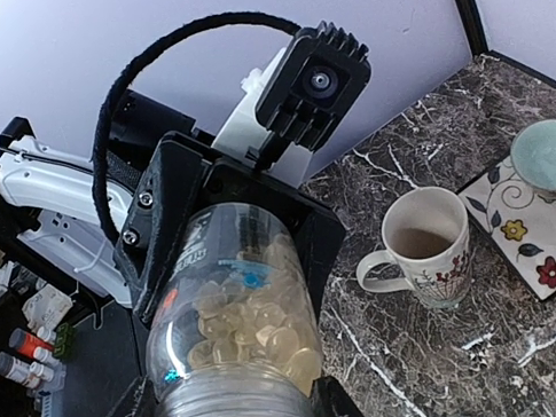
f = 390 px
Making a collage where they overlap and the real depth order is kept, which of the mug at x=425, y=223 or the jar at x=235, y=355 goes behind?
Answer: the mug
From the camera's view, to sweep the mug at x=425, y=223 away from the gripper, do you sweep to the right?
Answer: yes
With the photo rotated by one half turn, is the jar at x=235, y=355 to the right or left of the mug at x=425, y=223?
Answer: right
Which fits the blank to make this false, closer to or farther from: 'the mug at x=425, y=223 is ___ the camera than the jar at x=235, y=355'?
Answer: closer to
